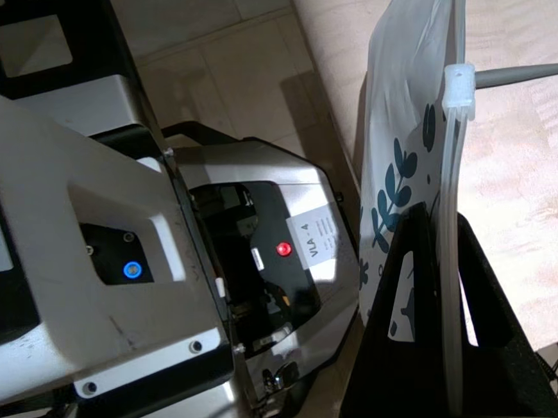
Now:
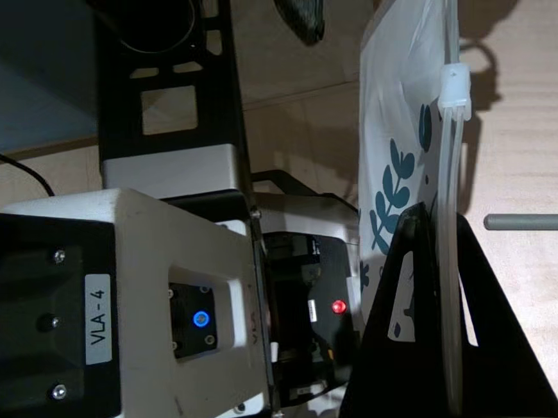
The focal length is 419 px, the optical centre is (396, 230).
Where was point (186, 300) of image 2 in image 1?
[111, 254]
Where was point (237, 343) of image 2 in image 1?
[176, 278]
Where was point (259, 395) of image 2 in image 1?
[214, 331]
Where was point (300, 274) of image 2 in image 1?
[237, 230]
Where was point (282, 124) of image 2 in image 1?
[182, 76]
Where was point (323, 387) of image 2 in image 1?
[285, 333]
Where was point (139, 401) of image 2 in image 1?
[64, 315]
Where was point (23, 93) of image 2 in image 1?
out of view
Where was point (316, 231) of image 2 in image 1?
[244, 177]
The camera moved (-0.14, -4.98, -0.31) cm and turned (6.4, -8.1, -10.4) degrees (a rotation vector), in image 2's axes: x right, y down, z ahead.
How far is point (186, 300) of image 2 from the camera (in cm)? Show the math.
Match in image 1: (111, 254)
Lens distortion: small
With the camera's turn undone = (111, 254) rotated by (-6.4, 8.1, 10.4) degrees = (185, 254)
Disparity in y = 254 − 300 = -46 px
Pixels from centre = 254 − 230 = 24 px
Depth = (focal length × move down − pixels from centre × move ahead) / disparity = (419 × (-4.98) − 24 × (-0.31)) / (-46) = (-2086.62 − (-7.44)) / (-46) = -2079.18 / (-46) = 45.2 cm
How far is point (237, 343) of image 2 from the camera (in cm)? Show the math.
Match in image 1: (176, 278)
Lens distortion: small
With the camera's turn undone = (176, 278) rotated by (-6.4, 8.1, 10.4) degrees = (235, 288)
Disparity in y = 288 − 343 = -55 px
Pixels from centre = 288 − 230 = 58 px
Depth = (focal length × move down − pixels from centre × move ahead) / disparity = (419 × (-4.98) − 58 × (-0.31)) / (-55) = (-2086.62 − (-17.98)) / (-55) = -2068.64 / (-55) = 37.6 cm
